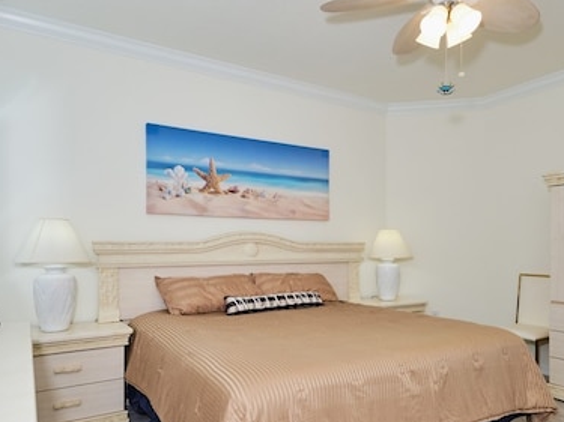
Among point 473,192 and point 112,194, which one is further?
point 473,192

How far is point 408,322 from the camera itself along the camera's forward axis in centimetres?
285

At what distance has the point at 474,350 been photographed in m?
2.27

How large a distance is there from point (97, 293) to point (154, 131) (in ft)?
4.00

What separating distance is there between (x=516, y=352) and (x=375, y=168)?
2.57 metres

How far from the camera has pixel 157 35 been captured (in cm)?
331

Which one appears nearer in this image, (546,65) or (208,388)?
(208,388)

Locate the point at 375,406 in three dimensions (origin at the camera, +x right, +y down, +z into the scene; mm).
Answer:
(380, 789, 1917)

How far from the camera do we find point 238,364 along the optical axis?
1.95m

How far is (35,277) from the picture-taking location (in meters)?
3.10

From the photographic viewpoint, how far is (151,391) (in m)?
2.49

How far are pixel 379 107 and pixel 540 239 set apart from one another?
75.9 inches

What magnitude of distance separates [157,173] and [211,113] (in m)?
0.66

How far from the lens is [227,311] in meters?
3.20

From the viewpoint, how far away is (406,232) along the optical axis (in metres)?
4.71

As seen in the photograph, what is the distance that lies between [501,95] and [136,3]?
3236mm

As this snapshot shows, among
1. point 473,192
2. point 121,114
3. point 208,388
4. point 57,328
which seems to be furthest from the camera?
point 473,192

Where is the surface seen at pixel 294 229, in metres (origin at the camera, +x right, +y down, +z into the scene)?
(0.11, 0.16, 4.17)

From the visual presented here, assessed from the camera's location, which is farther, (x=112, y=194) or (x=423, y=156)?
(x=423, y=156)

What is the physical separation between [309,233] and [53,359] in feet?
7.39

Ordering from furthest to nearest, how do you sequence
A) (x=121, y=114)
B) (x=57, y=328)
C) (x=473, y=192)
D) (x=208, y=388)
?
1. (x=473, y=192)
2. (x=121, y=114)
3. (x=57, y=328)
4. (x=208, y=388)

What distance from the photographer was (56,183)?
3.19 m

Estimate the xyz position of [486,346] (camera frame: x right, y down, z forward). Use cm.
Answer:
(102, 67, 233)
